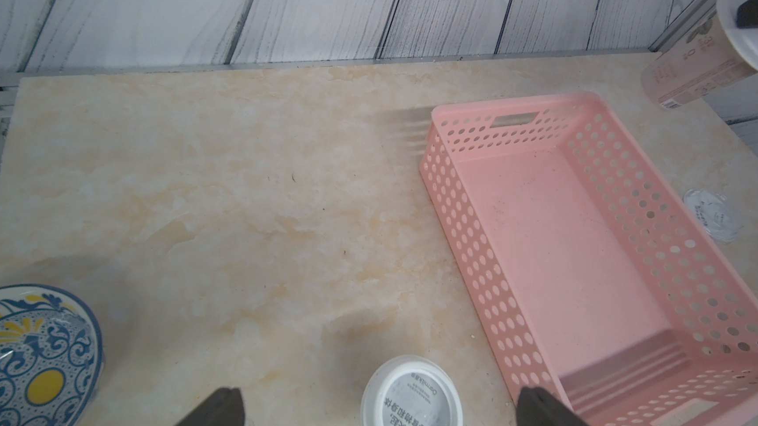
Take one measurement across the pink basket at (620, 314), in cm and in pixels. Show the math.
Actual size ≈ 26.1 cm
Edges: (489, 342), (680, 199)
Size in pixels = √((680 − 489)² + (342 − 199)²) = 239 px
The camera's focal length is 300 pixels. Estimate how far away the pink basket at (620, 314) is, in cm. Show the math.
Distance from the camera = focal length × actual size / size in pixels = 300 × 26.1 / 239 = 32.8 cm
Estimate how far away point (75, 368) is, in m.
0.228
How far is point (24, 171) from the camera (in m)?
0.296
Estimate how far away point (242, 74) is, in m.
0.402
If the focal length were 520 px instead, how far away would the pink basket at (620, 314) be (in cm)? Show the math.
Distance from the camera = focal length × actual size / size in pixels = 520 × 26.1 / 239 = 56.8 cm
